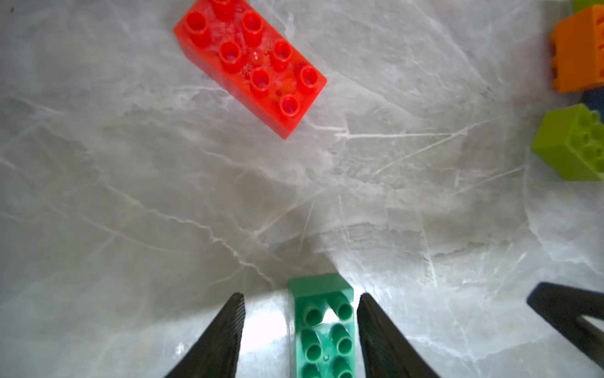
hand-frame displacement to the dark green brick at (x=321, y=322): 1.0 centimetres right, 1.1 centimetres down and 0.0 centimetres forward.
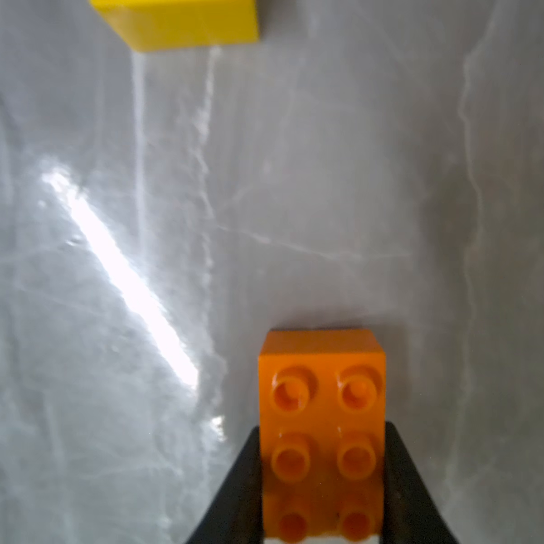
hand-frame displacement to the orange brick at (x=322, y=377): 0.3 centimetres right, 3.2 centimetres up and 0.6 centimetres back.
